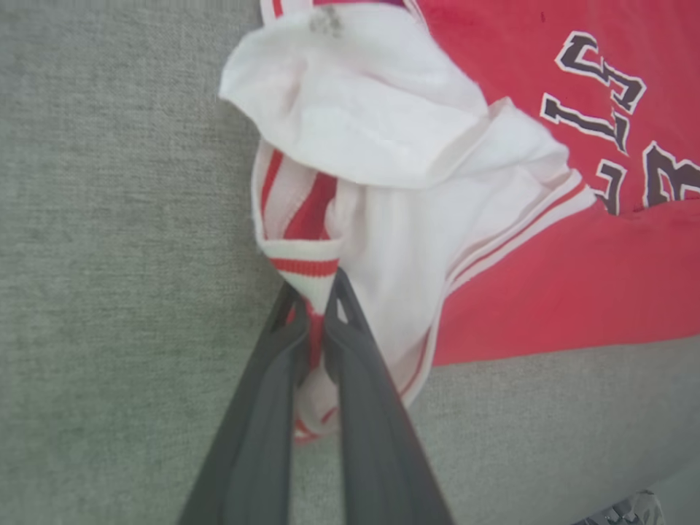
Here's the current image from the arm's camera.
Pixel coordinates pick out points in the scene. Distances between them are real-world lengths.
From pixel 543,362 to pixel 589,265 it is 5.2 centimetres.
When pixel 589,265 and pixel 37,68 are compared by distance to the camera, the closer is pixel 37,68.
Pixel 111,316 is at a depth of 10.3 centimetres.
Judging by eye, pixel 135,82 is 10.7 centimetres from the camera.
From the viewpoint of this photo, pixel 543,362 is 17.7 centimetres away.
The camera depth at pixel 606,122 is 18.9 centimetres.
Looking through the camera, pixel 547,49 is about 17.4 centimetres away.
